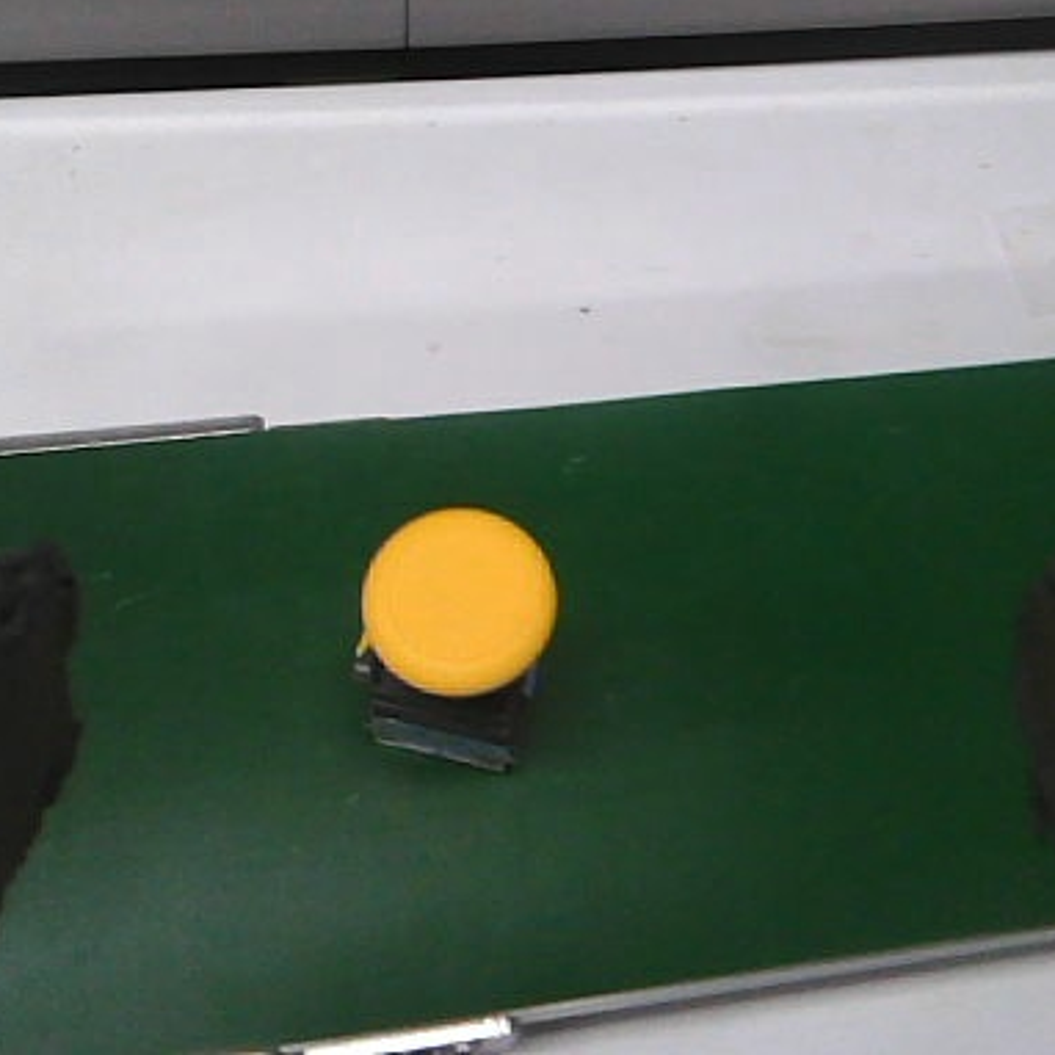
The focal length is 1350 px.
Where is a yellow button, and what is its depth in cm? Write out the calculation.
Location: (462, 586)
Endpoints: (363, 602), (556, 602)
Size in the image = 556 - 363 = 193 px
True size ~ 4.0 cm
Depth = focal length * true size / size in the image = 1350 * 4.0 / 193 = 28.0 cm
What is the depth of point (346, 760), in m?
0.32
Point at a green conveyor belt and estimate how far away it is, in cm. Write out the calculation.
Location: (769, 777)
Endpoints: (683, 396), (734, 971)
Size in the image = sqrt((734 - 683)**2 + (971 - 396)**2) = 577 px
True size ~ 14.2 cm
Depth = focal length * true size / size in the image = 1350 * 14.2 / 577 = 33.2 cm
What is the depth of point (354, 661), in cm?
32.8
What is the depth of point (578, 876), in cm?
31.0
